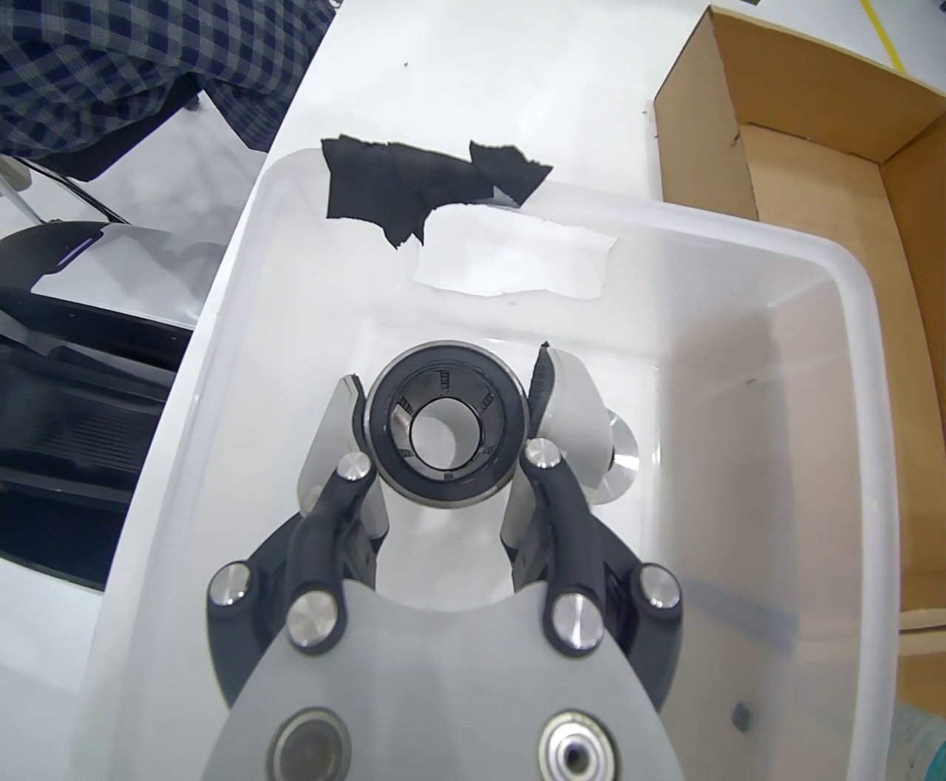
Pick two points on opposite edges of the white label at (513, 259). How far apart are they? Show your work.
Actual span ≈ 7.1 cm
Edges: (425, 240), (604, 279)
Span in the image = sqrt((604 - 425)^2 + (279 - 240)^2) = 183 px
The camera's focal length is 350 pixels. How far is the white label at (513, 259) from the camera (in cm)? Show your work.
Depth = focal length * actual span / span in the image = 350 * 7.1 / 183 = 13.6 cm
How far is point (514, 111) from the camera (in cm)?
23.7
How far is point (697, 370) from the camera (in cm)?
16.8
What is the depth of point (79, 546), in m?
0.417
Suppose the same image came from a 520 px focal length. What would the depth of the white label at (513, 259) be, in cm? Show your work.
Depth = focal length * actual span / span in the image = 520 * 7.1 / 183 = 20.2 cm
